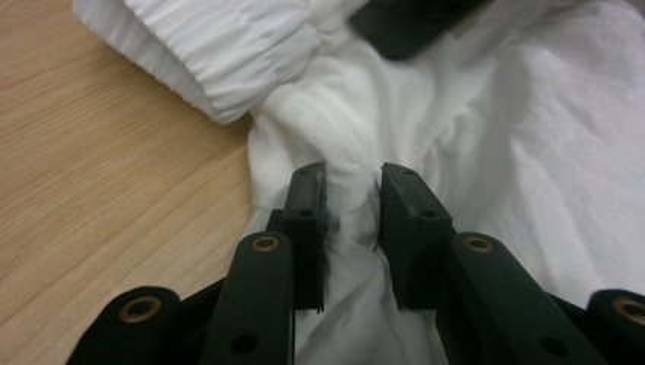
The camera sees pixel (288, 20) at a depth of 10.9 centimetres.
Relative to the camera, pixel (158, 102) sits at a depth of 14.5 centimetres.
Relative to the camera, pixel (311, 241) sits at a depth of 7.6 centimetres.
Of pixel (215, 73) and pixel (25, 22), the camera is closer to pixel (215, 73).
